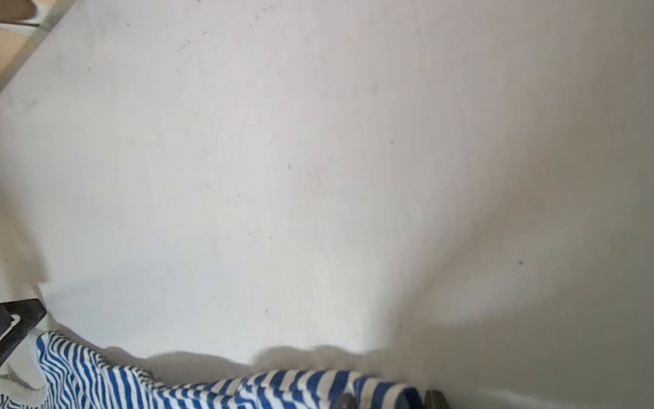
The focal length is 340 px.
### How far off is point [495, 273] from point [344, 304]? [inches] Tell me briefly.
Straight-line distance, point [344, 304] to point [495, 273]: 2.0 inches.

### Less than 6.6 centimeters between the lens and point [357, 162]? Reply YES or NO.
NO.

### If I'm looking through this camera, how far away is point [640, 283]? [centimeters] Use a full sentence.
Point [640, 283] is at a depth of 5.9 centimeters.

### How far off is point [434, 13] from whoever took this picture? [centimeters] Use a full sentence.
The estimated depth of point [434, 13] from the camera is 8.2 centimeters.

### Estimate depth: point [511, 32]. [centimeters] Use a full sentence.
Measured from the camera, point [511, 32] is 7.1 centimeters away.

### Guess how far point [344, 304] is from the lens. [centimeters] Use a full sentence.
Looking through the camera, point [344, 304] is about 11.0 centimeters away.

